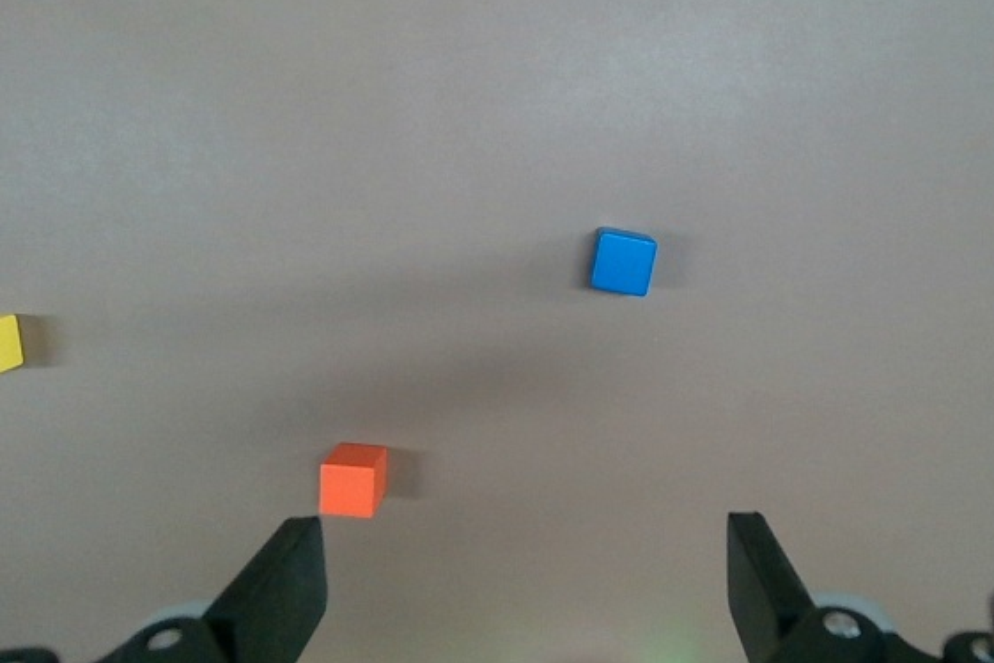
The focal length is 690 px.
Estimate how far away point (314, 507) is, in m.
0.686
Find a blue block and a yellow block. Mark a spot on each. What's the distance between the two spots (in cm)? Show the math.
Blue block: pixel (622, 263), depth: about 59.4 cm
Yellow block: pixel (9, 343), depth: about 63.9 cm
Gap across the image: about 57.8 cm
Depth gap = 63.9 - 59.4 = 4.5 cm
Straight-line distance = sqrt(gap across the image^2 + depth gap^2) = sqrt(57.8^2 + 4.5^2) = 58.0 cm
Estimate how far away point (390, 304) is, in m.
0.649
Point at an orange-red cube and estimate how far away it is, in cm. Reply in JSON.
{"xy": [353, 479], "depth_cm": 62.7}
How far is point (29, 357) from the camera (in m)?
0.659
